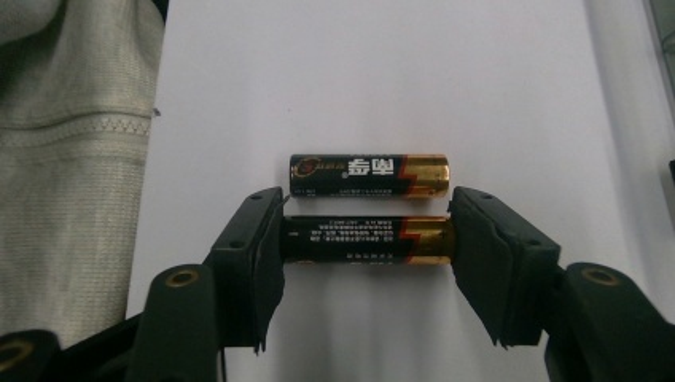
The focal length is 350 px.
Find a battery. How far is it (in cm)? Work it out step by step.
Pixel: (327, 175)
Edge pixels: (290, 175), (449, 175)
Size in pixels = 449 - 290 = 159 px
Physical size ~ 4.9 cm
Distance from the camera = focal length * physical size / size in pixels = 350 * 4.9 / 159 = 10.8 cm
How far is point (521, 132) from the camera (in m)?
0.12
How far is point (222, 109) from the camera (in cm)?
12.6
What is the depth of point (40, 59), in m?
0.15
